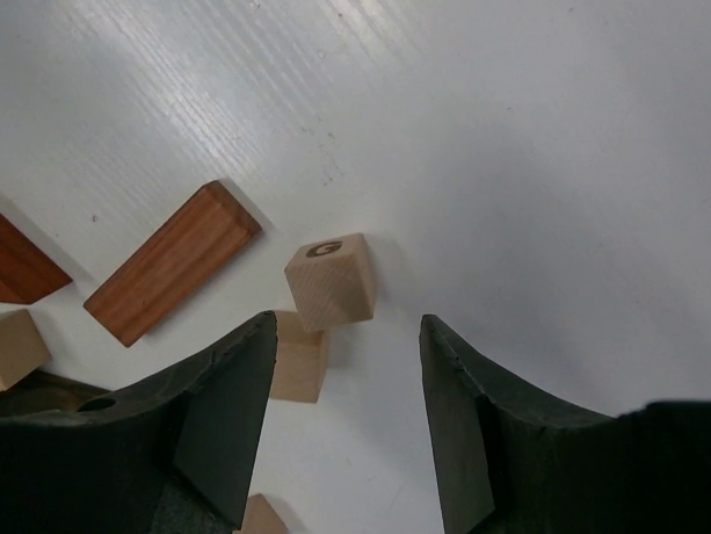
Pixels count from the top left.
Q1. How far does the pale lettered wooden cube at (329, 280) lie from the point of view of this shot (cm)?
A1. In camera coordinates, the pale lettered wooden cube at (329, 280) has a depth of 18 cm.

Q2. What depth would a depth sensor at the camera report for the spot at pixel (393, 424) (cm)?
A2. The distance from the camera to the spot at pixel (393, 424) is 24 cm.

Q3. The spot at pixel (182, 235) or the spot at pixel (132, 397), which one's closer?
A3. For the spot at pixel (132, 397) versus the spot at pixel (182, 235), closer to the camera is the spot at pixel (132, 397).

Q4. Between the spot at pixel (93, 254) and the spot at pixel (416, 130), which is nearer the lens?
A4. The spot at pixel (416, 130) and the spot at pixel (93, 254) differ in depth, and the closer of them is the spot at pixel (416, 130).

Q5. The spot at pixel (70, 316) closer than 10 cm to the lens? Write 1 for yes and 0 for no.
A5. 0

Q6. What depth does the camera see the spot at pixel (113, 388) at (cm)?
A6. In camera coordinates, the spot at pixel (113, 388) has a depth of 25 cm.

